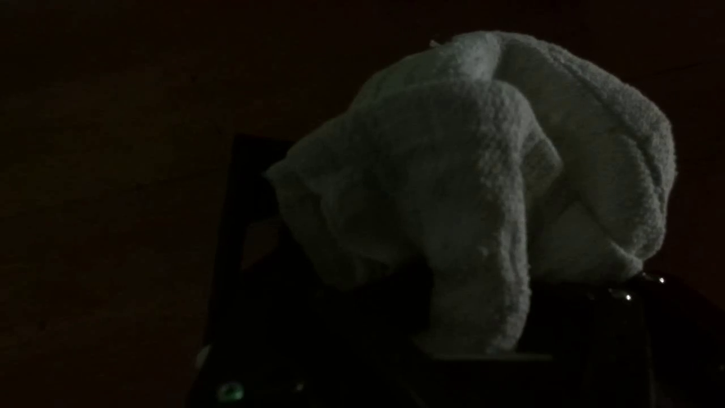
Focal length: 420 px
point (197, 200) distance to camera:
0.269 metres
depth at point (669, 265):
0.270 metres
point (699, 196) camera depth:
0.269 metres
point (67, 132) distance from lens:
0.268 metres
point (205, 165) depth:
0.269 metres
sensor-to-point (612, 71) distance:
0.267 metres
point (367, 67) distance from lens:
0.267 metres
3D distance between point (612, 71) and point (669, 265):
0.131 metres
